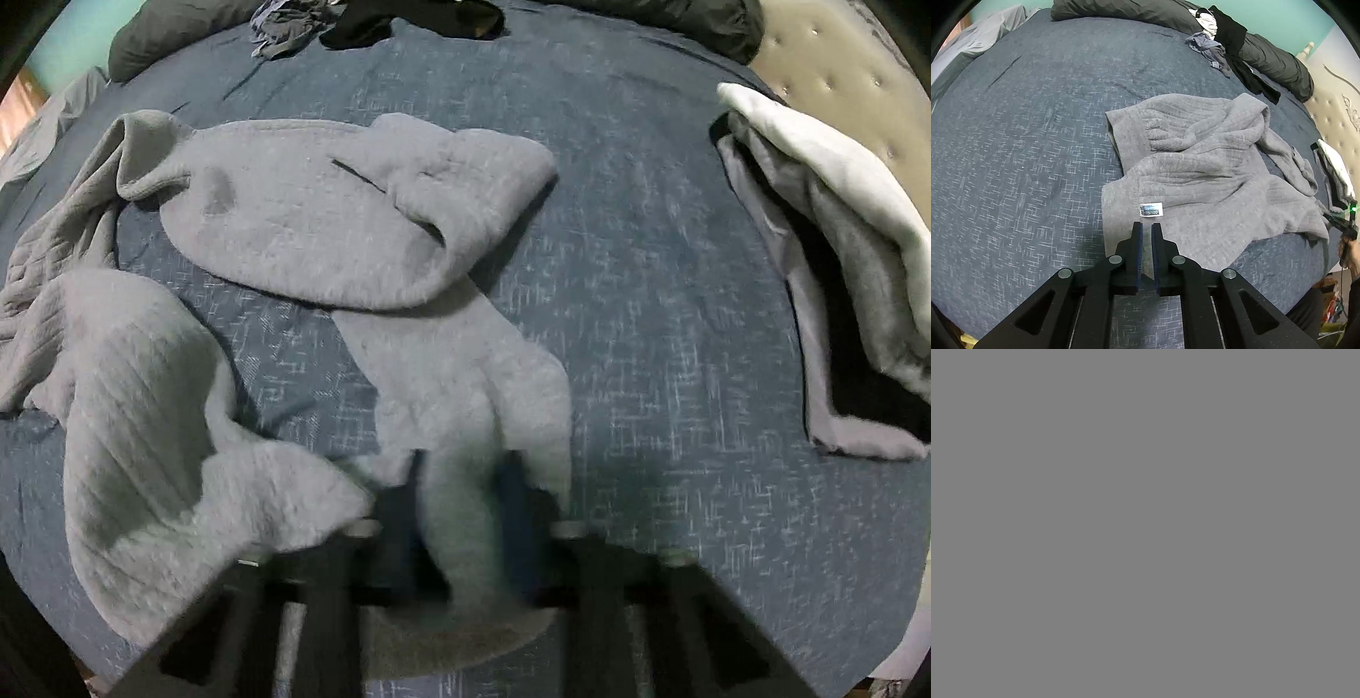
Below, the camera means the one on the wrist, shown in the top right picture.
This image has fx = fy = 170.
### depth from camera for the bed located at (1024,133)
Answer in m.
It's 0.197m away.

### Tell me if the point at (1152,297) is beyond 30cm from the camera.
no

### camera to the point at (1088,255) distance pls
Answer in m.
Roughly 0.168m.

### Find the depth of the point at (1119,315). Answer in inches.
5.7in, roughly.

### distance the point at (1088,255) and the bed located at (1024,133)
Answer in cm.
Straight line: 20.2cm.

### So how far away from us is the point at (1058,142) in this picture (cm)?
I'd say 20.8cm.

